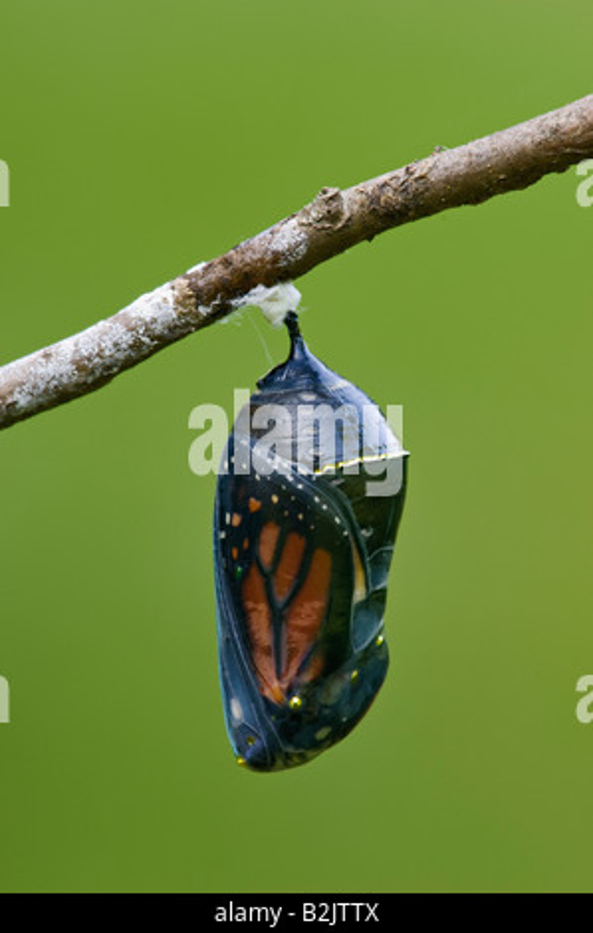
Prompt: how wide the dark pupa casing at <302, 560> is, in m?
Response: 0.011 m

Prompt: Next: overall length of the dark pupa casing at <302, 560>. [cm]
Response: 2.7 cm

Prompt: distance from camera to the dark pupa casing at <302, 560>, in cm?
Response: 10.4 cm

